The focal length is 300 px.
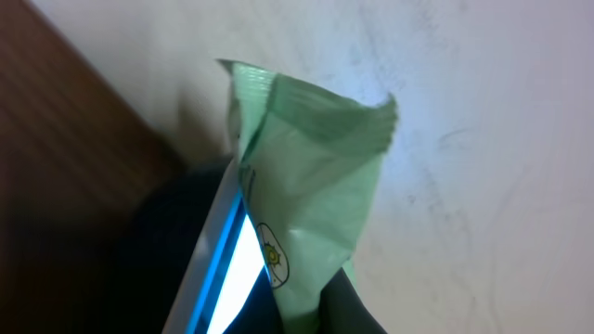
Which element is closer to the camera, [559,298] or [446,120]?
[446,120]

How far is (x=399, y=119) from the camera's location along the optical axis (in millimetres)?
169

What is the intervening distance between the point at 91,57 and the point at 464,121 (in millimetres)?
212

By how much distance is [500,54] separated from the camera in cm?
14.3

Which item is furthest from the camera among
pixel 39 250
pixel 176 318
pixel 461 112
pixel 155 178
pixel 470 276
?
pixel 470 276

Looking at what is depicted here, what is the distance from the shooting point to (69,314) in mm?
126

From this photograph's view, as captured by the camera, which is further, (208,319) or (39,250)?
(39,250)

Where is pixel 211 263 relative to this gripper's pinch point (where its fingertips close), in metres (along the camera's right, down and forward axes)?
(-0.027, -0.003, 0.003)

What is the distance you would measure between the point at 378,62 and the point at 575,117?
0.11 meters

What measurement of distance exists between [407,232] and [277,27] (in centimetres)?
17.1

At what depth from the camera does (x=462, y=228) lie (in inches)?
8.56

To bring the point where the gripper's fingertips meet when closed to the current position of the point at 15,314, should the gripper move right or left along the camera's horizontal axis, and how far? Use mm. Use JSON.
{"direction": "left", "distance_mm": 104}

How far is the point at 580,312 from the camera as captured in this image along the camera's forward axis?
26.2 centimetres

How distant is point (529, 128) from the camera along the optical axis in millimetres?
164

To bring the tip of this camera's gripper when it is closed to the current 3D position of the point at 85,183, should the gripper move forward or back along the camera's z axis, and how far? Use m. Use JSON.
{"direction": "forward", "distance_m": 0.053}

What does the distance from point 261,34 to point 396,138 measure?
0.10 m

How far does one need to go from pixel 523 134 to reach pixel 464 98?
43 mm

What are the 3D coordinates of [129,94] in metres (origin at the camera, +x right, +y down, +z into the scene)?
(-0.099, -0.043, 0.180)

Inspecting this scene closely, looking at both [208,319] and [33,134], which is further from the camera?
[33,134]

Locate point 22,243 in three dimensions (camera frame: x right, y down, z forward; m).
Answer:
(-0.109, 0.031, 0.119)

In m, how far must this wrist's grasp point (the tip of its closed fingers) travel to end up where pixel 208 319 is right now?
0.03

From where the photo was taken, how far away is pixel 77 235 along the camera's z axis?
137mm

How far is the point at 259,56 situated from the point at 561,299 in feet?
1.03

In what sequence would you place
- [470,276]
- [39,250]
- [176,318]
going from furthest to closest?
[470,276], [39,250], [176,318]

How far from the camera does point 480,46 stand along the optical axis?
142 millimetres

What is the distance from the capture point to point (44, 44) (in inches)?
5.93

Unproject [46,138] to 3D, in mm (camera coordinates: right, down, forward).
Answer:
(-115, -13, 138)
